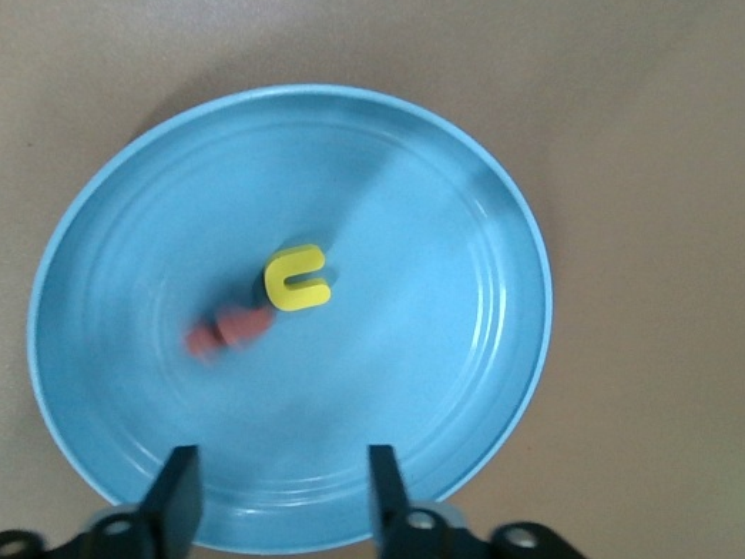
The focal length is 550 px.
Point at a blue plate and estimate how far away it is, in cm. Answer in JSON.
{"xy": [420, 360], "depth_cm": 24.0}
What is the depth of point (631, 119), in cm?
21.9
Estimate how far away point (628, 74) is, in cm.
21.2
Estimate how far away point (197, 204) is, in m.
0.202
